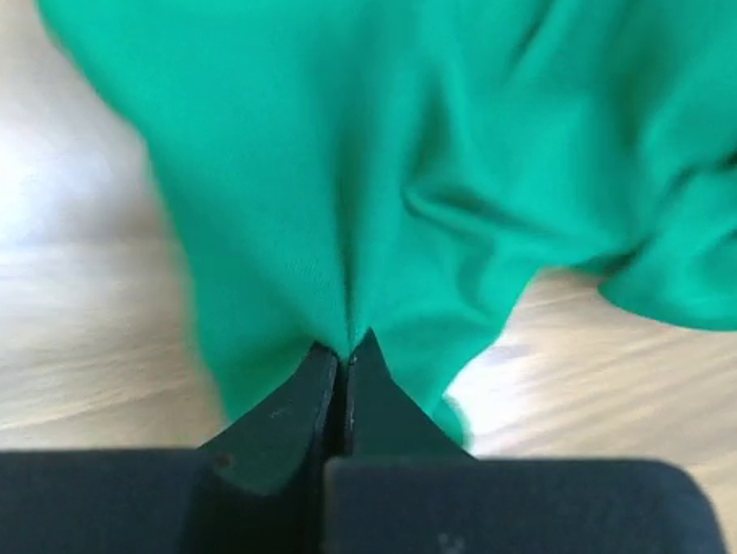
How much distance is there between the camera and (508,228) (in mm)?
239

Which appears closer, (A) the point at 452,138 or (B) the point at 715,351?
(A) the point at 452,138

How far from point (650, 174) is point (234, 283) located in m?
0.16

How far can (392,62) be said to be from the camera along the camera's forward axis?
0.23 metres

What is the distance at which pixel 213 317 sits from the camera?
22.5cm

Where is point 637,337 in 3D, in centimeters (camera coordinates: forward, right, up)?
(30.5, 13.0, -2.9)

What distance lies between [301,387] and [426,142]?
0.14m

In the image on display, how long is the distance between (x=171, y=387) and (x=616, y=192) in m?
0.18

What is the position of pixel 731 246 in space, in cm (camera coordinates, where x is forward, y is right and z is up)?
(24.9, 14.5, 1.2)

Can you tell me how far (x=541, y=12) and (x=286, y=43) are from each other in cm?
10.4

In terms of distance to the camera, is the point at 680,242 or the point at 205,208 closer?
the point at 205,208

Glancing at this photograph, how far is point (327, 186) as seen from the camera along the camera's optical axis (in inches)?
8.61

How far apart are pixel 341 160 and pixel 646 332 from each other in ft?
0.59

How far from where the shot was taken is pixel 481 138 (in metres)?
0.24

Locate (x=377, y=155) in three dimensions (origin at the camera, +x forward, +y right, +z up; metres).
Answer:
(0.220, 0.003, 0.042)

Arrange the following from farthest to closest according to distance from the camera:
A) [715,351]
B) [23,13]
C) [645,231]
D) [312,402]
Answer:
[715,351] > [645,231] > [23,13] > [312,402]

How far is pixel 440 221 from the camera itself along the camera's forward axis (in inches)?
9.19

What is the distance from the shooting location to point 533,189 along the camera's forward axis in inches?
9.31

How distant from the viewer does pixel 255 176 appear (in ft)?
0.70

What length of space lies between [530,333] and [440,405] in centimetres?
5.3

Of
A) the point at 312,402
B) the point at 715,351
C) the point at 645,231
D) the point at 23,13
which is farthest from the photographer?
the point at 715,351

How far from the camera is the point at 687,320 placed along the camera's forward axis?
253 millimetres

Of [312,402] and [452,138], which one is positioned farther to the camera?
[452,138]
